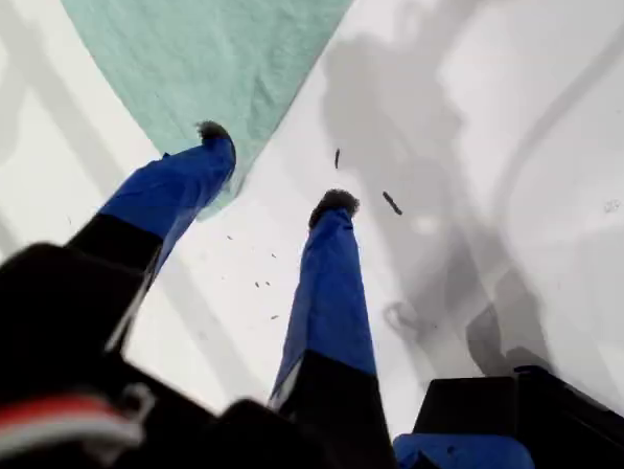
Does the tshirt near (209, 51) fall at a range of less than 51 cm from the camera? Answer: Yes
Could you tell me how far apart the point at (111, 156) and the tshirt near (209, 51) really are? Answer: My estimate is 11.3 cm.
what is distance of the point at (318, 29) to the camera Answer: Depth: 27.5 cm.
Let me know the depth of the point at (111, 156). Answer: 36.4 cm.
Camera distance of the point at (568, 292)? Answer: 25.6 cm, roughly.
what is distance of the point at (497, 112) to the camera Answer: It's roughly 24.8 cm from the lens.
